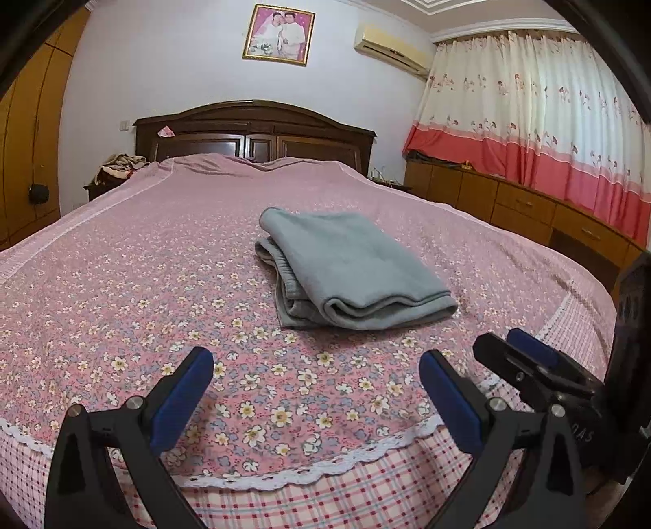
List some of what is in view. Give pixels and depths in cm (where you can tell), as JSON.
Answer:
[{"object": "pink floral bedspread", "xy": [143, 285]}, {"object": "dark wooden headboard", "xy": [252, 130], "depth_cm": 198.0}, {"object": "nightstand", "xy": [101, 190]}]

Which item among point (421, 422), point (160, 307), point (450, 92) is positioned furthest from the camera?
point (450, 92)

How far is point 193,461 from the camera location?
0.105 meters

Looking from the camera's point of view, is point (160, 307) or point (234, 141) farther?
point (234, 141)

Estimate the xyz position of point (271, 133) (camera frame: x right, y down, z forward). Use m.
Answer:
(-0.415, -1.322, 2.048)

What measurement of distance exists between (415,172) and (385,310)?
2.998m

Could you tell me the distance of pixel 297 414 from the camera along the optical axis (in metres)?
0.150

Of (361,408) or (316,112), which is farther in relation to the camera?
(316,112)

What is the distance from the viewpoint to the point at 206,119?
178.8 cm

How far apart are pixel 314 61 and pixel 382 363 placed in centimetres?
282.9

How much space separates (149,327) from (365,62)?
313.9 centimetres

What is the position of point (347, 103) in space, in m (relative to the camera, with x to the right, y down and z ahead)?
(0.337, -1.844, 2.210)

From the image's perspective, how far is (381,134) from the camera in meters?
2.500

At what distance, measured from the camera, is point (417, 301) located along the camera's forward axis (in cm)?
25.3

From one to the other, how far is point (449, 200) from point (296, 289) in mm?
2566

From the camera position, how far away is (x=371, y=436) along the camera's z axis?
5.40 inches

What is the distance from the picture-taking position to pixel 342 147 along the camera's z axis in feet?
7.668

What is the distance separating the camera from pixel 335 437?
136 mm
